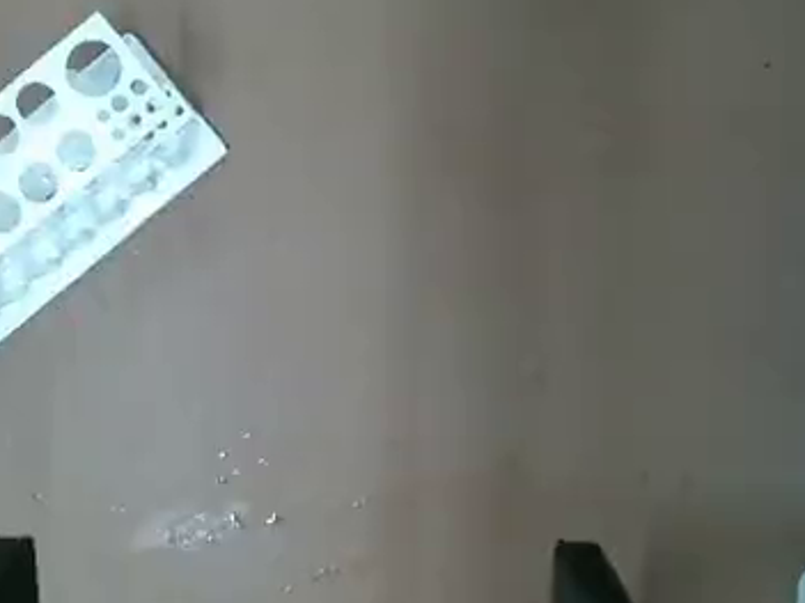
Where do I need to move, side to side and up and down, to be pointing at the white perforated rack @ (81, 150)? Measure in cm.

Left 14.7cm, up 7.2cm.

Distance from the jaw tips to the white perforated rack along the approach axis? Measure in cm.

Approximately 35.2cm.

